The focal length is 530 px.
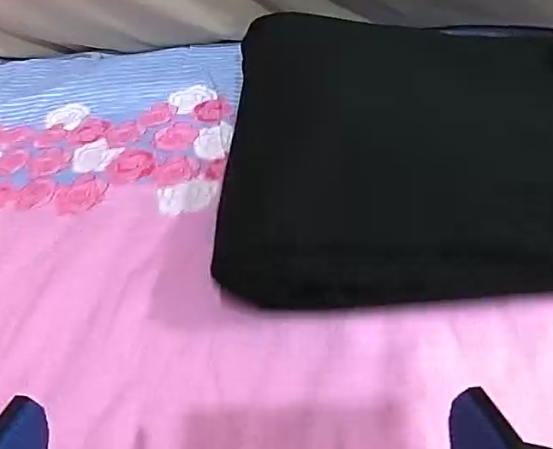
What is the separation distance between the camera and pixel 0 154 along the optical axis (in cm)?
37.9

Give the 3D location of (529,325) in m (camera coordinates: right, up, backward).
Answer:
(0.121, -0.046, -0.226)

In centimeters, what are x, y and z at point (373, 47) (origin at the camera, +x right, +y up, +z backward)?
(6.1, 11.0, -31.0)

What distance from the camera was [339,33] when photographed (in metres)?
0.32

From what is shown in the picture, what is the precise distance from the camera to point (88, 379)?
0.744 ft

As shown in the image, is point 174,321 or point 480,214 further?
point 174,321

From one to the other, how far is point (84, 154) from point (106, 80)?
11.1 cm

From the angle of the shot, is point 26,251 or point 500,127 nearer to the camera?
point 500,127

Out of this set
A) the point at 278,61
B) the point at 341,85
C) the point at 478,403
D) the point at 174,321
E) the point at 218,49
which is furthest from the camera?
the point at 218,49

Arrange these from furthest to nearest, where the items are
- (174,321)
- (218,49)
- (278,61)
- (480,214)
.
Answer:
(218,49) > (278,61) > (174,321) > (480,214)

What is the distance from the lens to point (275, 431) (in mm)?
203

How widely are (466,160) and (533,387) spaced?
11.0 cm

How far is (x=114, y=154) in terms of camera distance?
1.177ft

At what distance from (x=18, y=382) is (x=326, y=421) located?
14.8cm

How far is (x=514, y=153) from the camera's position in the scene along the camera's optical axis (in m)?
0.24

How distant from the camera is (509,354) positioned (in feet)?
0.71

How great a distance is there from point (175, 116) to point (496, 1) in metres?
0.27

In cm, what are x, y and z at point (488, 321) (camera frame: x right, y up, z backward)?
(10.0, -4.5, -23.1)

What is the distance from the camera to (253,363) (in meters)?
0.23

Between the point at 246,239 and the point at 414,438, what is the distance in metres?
0.11

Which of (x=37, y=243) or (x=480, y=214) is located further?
(x=37, y=243)

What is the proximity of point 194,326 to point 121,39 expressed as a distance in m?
0.33

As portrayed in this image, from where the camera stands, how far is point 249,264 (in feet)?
0.73
